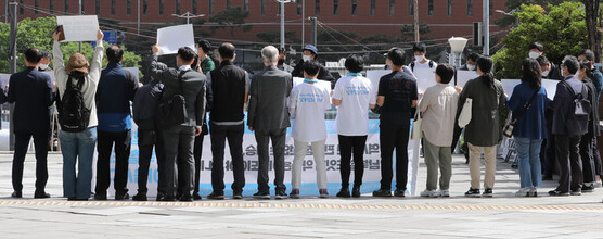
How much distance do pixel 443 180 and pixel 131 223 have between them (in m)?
4.80

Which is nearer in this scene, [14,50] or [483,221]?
[483,221]

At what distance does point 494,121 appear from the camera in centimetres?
1488

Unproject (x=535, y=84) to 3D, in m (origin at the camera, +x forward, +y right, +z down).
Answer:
(15.00, 2.53, -0.38)

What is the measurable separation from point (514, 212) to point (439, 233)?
7.19 feet

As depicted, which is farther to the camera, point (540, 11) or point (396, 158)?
point (540, 11)

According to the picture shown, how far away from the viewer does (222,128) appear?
1419 cm

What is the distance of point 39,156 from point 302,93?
9.22 feet

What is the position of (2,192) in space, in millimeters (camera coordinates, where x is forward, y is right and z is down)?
(15656, -3398, 833)

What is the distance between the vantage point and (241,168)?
1442 centimetres

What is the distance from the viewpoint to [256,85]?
14230 mm

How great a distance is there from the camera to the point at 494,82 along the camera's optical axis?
48.7 ft

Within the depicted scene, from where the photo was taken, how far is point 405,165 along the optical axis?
14.9 m

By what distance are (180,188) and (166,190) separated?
0.47ft

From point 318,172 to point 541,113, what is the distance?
2479mm

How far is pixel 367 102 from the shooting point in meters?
14.7

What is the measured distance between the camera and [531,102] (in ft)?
48.7

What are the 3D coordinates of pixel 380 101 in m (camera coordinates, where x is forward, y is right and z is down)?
(14.63, 0.83, -0.19)

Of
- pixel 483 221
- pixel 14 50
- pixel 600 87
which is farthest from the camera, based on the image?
pixel 14 50

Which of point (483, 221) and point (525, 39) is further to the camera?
point (525, 39)

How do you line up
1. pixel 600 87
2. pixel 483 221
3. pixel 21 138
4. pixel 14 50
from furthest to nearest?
pixel 14 50, pixel 600 87, pixel 21 138, pixel 483 221

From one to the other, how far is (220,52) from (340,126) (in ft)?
5.03

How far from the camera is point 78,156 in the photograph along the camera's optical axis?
13795 millimetres
